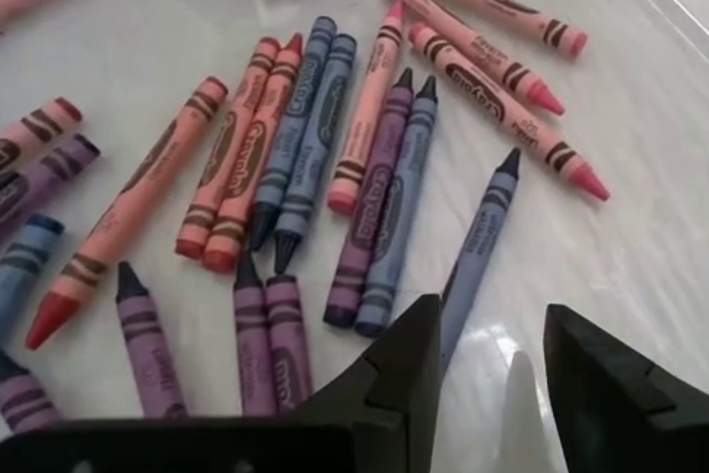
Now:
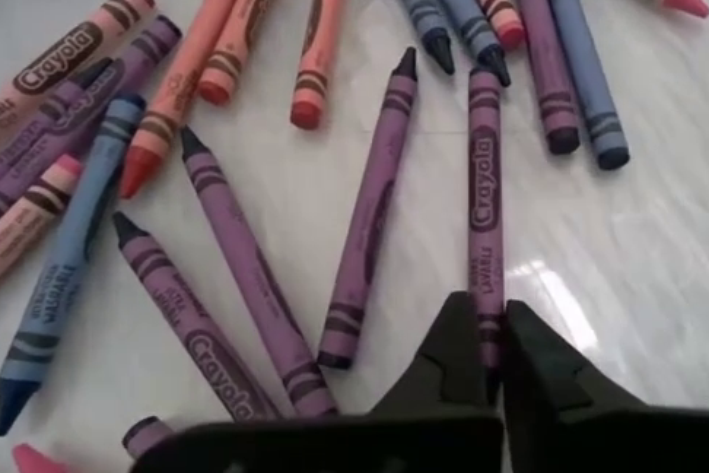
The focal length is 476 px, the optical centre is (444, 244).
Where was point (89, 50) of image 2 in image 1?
[0, 167]
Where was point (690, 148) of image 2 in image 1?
hidden
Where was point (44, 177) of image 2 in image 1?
out of view
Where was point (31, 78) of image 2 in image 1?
out of view
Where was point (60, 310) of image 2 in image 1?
out of view
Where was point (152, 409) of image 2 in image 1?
out of view
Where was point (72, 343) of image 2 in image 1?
out of view
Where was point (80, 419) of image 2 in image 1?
out of view
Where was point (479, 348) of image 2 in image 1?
on the gripper
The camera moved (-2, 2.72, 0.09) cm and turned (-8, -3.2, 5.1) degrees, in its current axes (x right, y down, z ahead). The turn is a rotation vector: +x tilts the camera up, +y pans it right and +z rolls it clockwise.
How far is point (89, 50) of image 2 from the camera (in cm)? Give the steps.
Match in image 1: (0, 167)
Lens distortion: small
Without the rotation = (0, 167) rotated by (8, 3.2, -5.1) degrees = (29, 141)
Disparity in y = 141 − 50 = 91 px
Pixels from centre = 141 − 244 = -103 px
Depth = (focal length × move down − pixels from centre × move ahead) / disparity = (476 × 2.72 − (-103) × 0.09) / 91 = (1294.72 − (-9.27)) / 91 = 1303.99 / 91 = 14.3 cm
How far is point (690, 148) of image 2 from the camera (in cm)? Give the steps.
Match in image 1: hidden, so can't triangulate
Depth by eye ≈ 12.7 cm
